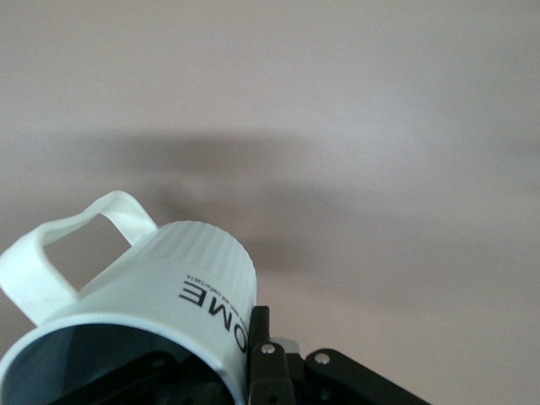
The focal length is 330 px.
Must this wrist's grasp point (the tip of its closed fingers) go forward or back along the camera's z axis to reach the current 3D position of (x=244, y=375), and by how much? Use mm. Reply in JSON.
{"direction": "back", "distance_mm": 50}

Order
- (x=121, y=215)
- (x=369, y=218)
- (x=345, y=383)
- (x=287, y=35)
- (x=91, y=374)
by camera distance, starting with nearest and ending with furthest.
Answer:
(x=345, y=383), (x=91, y=374), (x=121, y=215), (x=287, y=35), (x=369, y=218)

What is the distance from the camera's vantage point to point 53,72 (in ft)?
0.80

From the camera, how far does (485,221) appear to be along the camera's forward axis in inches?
10.27

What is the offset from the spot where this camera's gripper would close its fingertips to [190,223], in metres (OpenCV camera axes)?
(-0.032, -0.050, 0.009)

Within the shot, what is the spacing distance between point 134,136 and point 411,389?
0.32 metres

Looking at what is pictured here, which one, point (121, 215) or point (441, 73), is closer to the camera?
point (121, 215)

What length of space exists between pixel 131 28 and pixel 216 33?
0.205 ft

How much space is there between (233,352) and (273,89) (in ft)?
0.62

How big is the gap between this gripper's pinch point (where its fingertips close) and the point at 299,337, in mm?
137

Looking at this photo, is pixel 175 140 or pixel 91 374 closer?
pixel 91 374

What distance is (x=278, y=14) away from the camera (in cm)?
23.2

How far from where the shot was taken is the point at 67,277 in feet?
0.90

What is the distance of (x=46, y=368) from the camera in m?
0.12

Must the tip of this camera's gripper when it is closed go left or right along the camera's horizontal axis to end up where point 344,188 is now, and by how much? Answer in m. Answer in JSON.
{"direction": "right", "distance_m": 0.068}

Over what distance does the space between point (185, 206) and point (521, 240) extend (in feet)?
0.90

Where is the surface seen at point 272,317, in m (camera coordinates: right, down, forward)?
(0.001, 0.098, 0.280)

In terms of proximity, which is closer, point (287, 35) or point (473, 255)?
point (287, 35)

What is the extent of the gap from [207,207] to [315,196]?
0.09 m

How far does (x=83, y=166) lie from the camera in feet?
0.84

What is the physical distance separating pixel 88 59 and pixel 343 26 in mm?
190

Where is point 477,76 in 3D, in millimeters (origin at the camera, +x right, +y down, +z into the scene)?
(152, -94, 239)

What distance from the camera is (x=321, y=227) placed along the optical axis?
264 millimetres

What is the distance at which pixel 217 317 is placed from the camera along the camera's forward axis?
0.12 m

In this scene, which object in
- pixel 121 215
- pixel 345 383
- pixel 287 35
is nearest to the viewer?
pixel 345 383

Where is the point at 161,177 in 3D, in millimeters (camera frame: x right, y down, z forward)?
(-87, -21, 257)

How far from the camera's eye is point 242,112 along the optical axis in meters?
0.25
